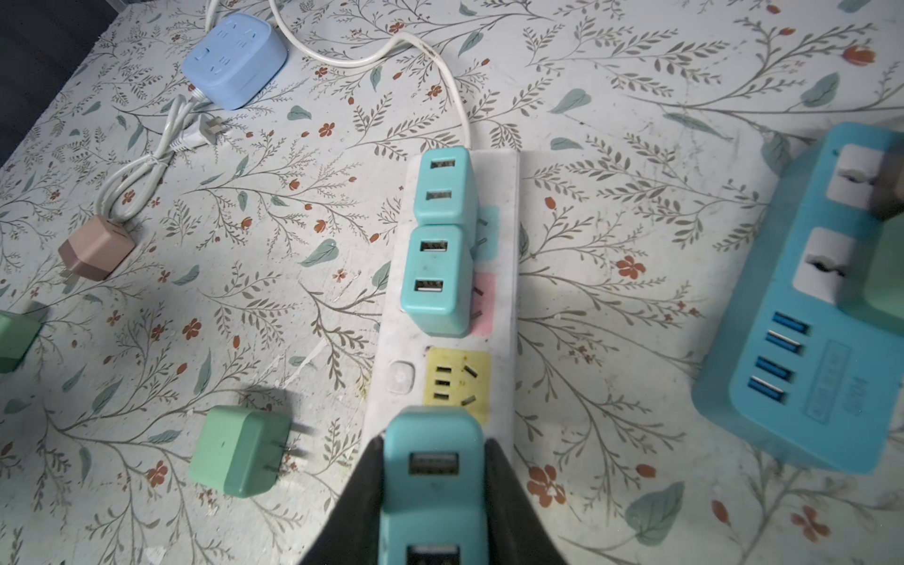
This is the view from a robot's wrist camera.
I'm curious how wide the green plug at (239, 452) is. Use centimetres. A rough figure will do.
5 cm
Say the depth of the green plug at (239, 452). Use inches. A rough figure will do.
7 in
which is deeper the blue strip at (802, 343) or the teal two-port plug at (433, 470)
the blue strip
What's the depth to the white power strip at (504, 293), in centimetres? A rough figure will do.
18 cm
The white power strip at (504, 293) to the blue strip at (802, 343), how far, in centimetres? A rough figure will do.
13 cm
